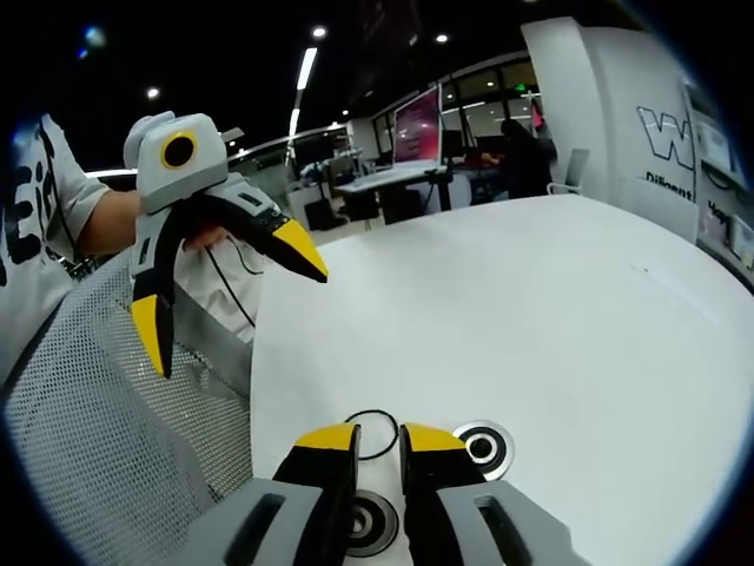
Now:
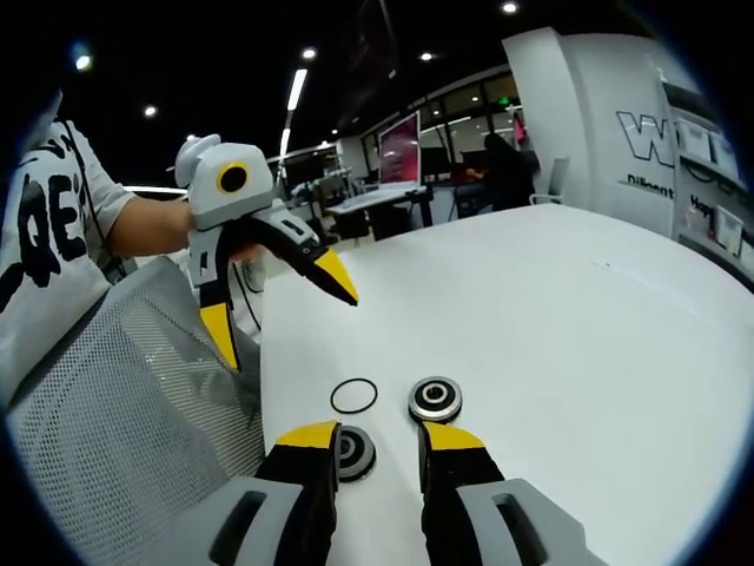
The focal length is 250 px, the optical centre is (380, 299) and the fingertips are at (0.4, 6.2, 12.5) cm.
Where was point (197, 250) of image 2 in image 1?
[142, 236]
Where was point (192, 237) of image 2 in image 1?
[140, 223]
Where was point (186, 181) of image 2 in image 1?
[134, 160]
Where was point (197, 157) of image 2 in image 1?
[144, 133]
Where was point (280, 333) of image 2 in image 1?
[273, 330]
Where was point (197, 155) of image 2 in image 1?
[145, 131]
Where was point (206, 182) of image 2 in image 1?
[150, 157]
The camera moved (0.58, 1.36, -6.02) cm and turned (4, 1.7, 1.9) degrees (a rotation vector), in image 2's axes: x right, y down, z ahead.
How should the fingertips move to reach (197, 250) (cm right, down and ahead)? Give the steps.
In image 1: (142, 236)
Lens distortion: too large to triangulate
Depth by eye ≈ 16.3 cm
Right of the camera ≈ -15.1 cm
Down from the camera ≈ -4.0 cm
Offset = (right, down, depth) - fingertips = (-15.1, -4.0, 16.3) - (0.4, 6.2, 12.5) = (-15.5, -10.2, 3.8) cm
Would closing now pinch that exact spot? no
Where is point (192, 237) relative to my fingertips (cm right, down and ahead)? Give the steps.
In image 1: (140, 223)
Lens distortion: too large to triangulate
Depth by eye ≈ 16.8 cm
Right of the camera ≈ -16.4 cm
Down from the camera ≈ -5.4 cm
Offset = (right, down, depth) - fingertips = (-16.4, -5.4, 16.8) - (0.4, 6.2, 12.5) = (-16.8, -11.6, 4.3) cm
Would closing now pinch that exact spot? no
